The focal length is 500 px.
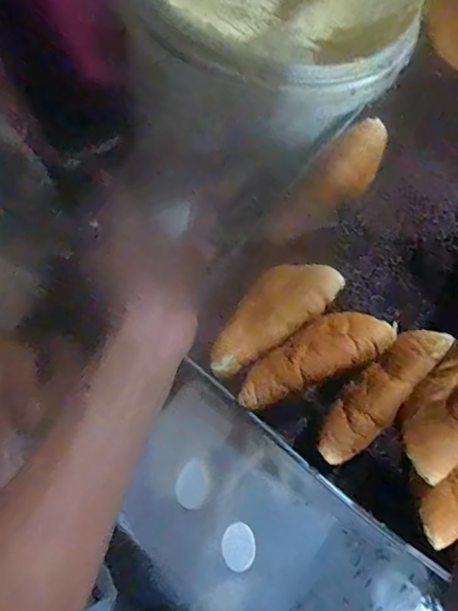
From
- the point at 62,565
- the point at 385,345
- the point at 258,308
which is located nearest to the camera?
the point at 62,565

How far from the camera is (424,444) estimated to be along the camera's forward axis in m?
0.426

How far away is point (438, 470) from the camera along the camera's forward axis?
41.1 centimetres

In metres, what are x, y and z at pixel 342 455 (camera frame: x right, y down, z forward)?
(0.096, 0.126, 0.412)

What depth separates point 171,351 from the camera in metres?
0.337

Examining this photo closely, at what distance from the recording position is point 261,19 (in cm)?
52.3

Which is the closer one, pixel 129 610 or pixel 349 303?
pixel 129 610

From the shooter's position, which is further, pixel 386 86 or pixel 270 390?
pixel 386 86

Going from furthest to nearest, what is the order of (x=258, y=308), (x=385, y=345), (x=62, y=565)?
(x=258, y=308) > (x=385, y=345) > (x=62, y=565)

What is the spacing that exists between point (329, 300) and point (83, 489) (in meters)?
0.267

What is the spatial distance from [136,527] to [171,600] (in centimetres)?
7.0

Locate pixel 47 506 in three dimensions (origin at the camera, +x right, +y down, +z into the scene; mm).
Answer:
(-101, 114, 292)

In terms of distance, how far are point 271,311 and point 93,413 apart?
0.695ft

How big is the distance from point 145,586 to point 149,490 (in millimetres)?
82

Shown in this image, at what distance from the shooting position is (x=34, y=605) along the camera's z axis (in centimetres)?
27.8

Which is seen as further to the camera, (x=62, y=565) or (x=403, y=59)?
(x=403, y=59)

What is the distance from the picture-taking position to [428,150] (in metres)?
0.529

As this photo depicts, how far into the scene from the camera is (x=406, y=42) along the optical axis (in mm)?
473

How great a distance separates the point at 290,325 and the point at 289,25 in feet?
1.045

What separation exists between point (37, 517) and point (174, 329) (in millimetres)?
133

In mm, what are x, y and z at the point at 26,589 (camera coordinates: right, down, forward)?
(-107, 153, 277)

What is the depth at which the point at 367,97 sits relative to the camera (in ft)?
1.620

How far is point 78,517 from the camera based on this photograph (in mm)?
299
